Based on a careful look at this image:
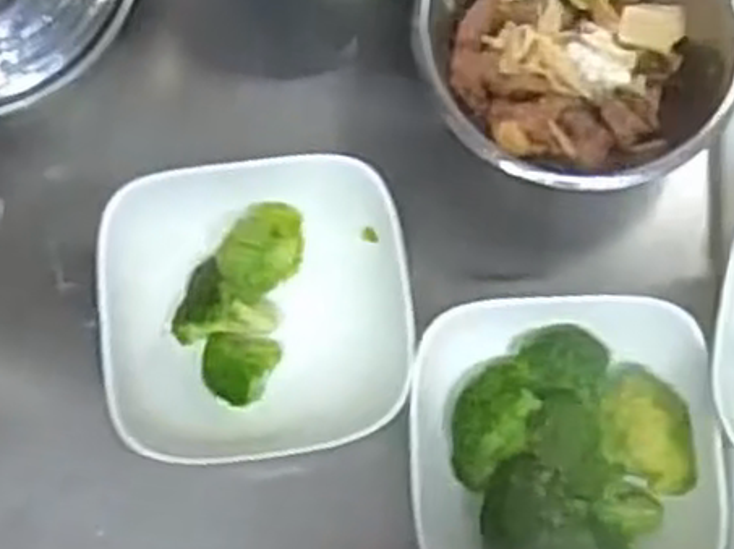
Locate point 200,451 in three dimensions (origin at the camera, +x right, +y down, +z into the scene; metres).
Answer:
(-0.080, 0.086, 0.574)

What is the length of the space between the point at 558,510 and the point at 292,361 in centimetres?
15.5

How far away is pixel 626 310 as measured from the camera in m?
0.589

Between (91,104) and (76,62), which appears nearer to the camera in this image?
(76,62)

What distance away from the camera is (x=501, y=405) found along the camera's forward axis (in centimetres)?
56.1

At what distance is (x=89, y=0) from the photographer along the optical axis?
1.856 ft

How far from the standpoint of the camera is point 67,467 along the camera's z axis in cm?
60.4

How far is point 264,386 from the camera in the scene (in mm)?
593

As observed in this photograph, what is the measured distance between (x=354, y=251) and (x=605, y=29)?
0.593 feet

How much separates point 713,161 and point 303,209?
226 mm

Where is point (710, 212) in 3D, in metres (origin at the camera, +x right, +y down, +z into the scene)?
(0.189, -0.034, 0.625)

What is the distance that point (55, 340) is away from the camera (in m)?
0.622

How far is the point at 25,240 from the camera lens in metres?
0.633

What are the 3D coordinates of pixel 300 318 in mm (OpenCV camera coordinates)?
(-34, 23, 605)

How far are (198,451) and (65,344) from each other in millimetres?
97

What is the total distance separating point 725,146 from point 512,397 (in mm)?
191

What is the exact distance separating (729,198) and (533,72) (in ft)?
0.424

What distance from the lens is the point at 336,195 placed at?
0.604m

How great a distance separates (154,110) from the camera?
26.49 inches

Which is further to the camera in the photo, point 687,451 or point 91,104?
point 91,104
